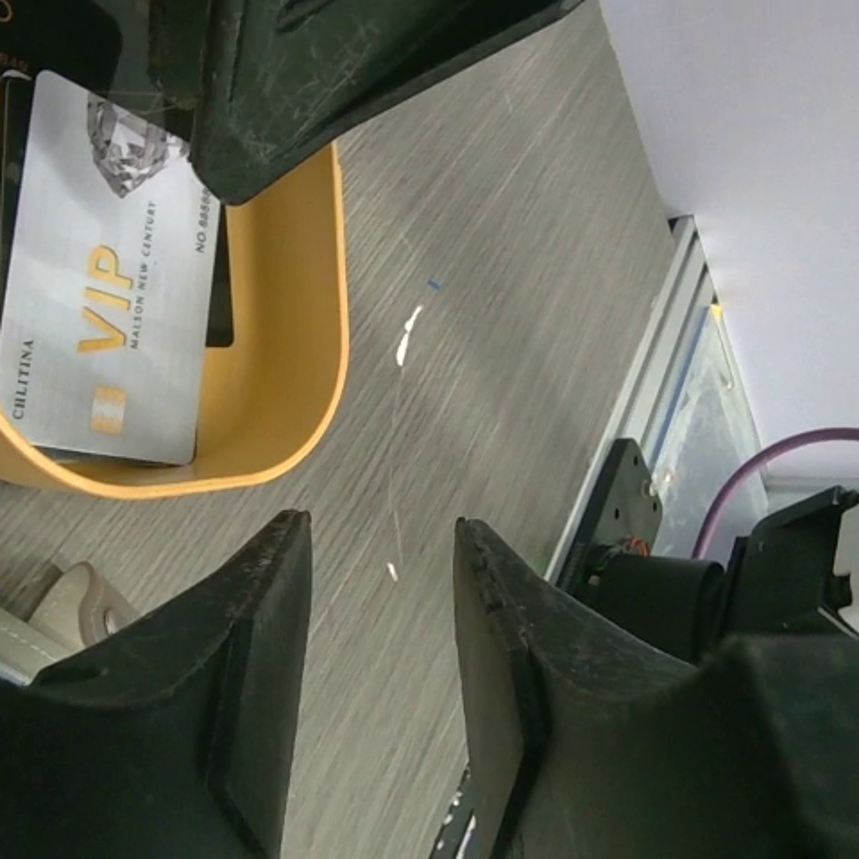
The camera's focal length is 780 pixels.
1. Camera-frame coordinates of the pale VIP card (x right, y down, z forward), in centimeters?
(-6.8, -4.0, 18.7)
